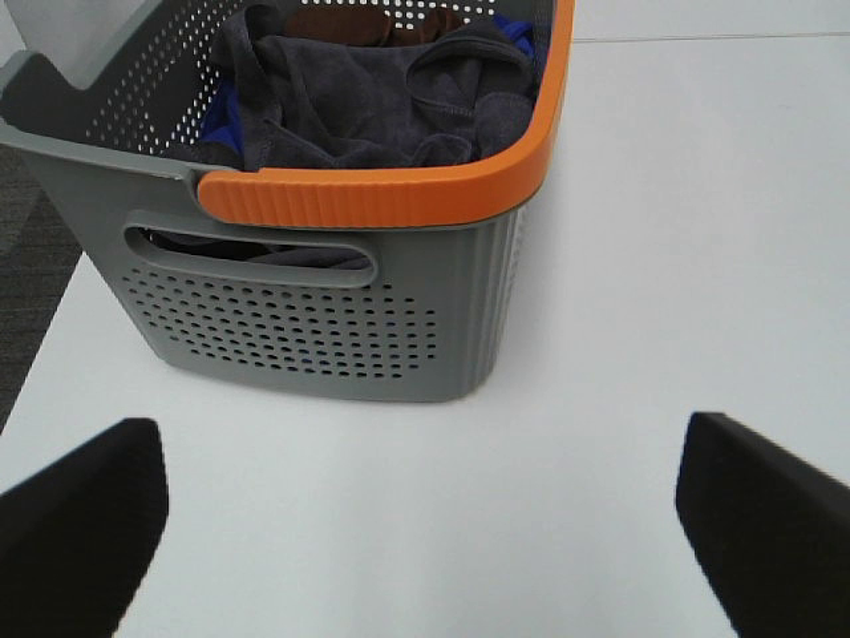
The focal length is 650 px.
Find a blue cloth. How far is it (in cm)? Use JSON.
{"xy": [521, 32], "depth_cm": 51.7}
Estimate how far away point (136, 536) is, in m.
0.11
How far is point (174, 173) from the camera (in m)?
0.26
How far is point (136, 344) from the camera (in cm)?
44.6
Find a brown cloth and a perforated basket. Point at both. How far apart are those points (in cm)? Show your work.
Brown cloth: at (340, 25), depth: about 56.9 cm
Perforated basket: at (403, 328), depth: about 33.9 cm
Difference across the image: about 25.5 cm
Depth difference = 56.9 - 33.9 = 23.0 cm
Distance = sqrt(difference across the image^2 + depth difference^2) = sqrt(25.5^2 + 23.0^2) = 34.3 cm
